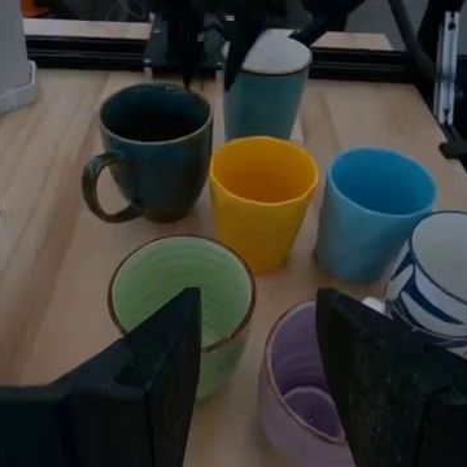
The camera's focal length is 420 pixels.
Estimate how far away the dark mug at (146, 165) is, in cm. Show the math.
True size ≈ 12.6 cm
Edge pixels: (136, 217), (163, 83)
Size in pixels = √((163 - 136)² + (217 - 83)²) = 137 px
Distance = focal length · true size / size in pixels = 420 · 12.6 / 137 = 38.6 cm
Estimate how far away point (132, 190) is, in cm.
37.3
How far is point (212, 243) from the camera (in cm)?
27.5
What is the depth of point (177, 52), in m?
0.621
